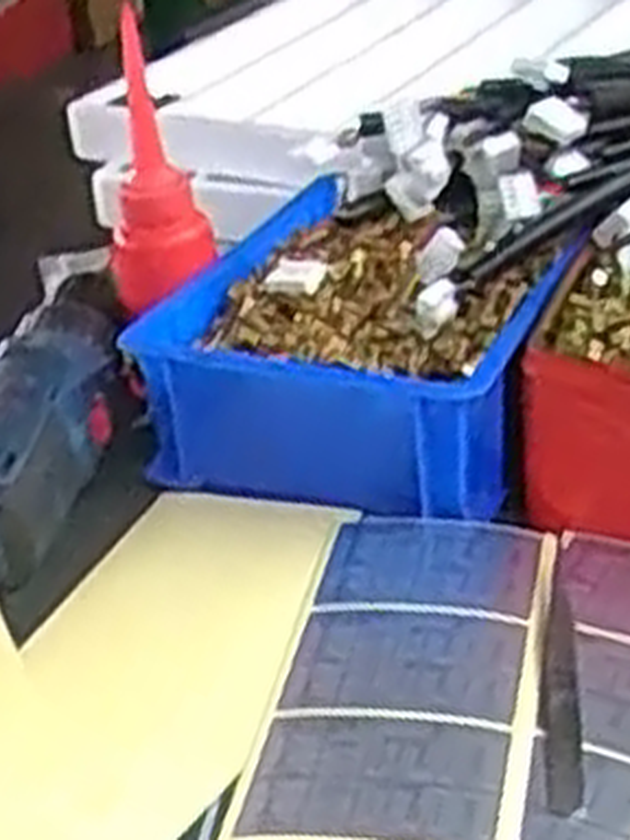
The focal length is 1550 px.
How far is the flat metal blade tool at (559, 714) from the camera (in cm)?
48.1
